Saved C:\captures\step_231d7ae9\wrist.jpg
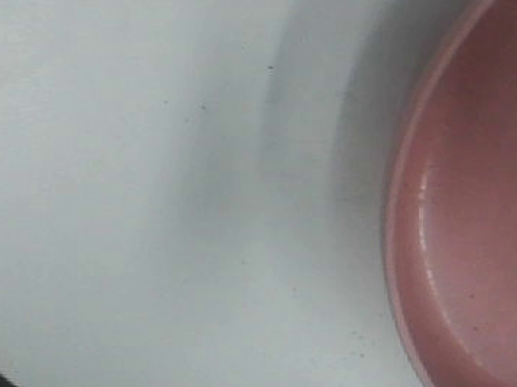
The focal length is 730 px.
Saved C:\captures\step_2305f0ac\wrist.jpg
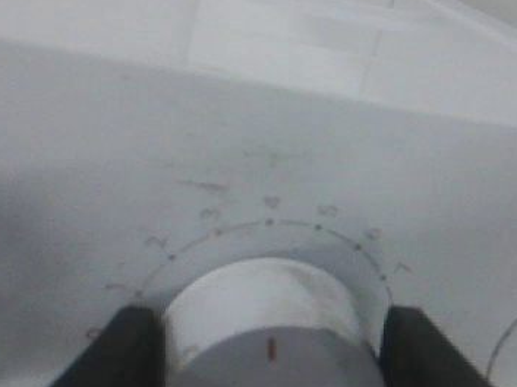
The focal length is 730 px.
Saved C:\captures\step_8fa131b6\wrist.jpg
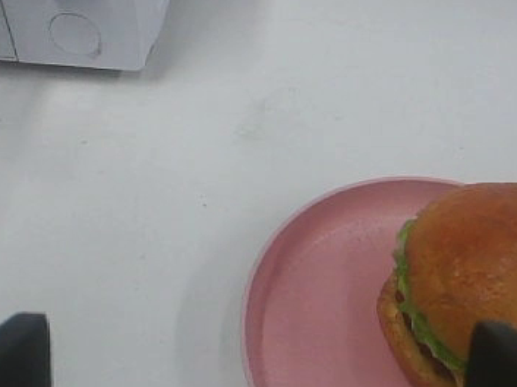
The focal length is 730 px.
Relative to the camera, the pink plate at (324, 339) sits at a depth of 39 centimetres.
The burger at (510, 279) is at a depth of 30 centimetres.
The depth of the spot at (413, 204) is 43 centimetres.
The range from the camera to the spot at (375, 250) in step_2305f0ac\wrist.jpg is 11 centimetres.
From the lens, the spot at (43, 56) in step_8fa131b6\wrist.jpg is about 52 centimetres away.
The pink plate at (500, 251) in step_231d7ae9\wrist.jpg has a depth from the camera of 25 centimetres.
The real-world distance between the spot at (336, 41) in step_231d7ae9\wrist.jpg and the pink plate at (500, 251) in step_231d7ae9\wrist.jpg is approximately 9 centimetres.
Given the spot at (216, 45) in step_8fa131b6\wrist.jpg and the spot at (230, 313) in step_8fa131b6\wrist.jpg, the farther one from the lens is the spot at (216, 45) in step_8fa131b6\wrist.jpg.
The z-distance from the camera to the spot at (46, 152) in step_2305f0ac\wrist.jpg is 10 centimetres.
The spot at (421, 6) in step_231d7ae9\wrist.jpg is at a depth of 23 centimetres.
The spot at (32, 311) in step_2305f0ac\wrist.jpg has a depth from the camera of 11 centimetres.
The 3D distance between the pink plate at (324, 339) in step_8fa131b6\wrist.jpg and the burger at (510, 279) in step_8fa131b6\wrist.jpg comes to 12 centimetres.
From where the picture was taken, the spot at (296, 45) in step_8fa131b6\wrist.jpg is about 57 centimetres away.
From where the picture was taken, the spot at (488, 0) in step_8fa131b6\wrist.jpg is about 61 centimetres away.
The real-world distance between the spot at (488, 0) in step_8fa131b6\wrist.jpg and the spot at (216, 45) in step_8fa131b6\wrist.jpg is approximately 24 centimetres.
